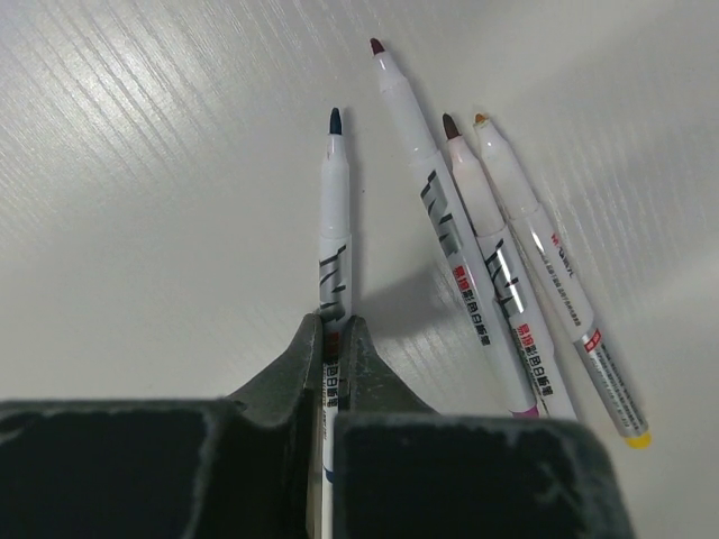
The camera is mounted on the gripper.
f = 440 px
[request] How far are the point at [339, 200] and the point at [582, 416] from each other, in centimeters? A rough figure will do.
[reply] ~12 cm
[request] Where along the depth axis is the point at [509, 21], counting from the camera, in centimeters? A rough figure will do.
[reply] It's about 11 cm away.
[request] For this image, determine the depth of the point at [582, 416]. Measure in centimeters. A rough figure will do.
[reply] About 16 cm from the camera.
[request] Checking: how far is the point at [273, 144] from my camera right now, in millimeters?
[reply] That's 125 mm.
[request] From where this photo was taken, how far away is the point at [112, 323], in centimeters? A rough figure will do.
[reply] About 15 cm.
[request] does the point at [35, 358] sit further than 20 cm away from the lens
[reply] Nope.
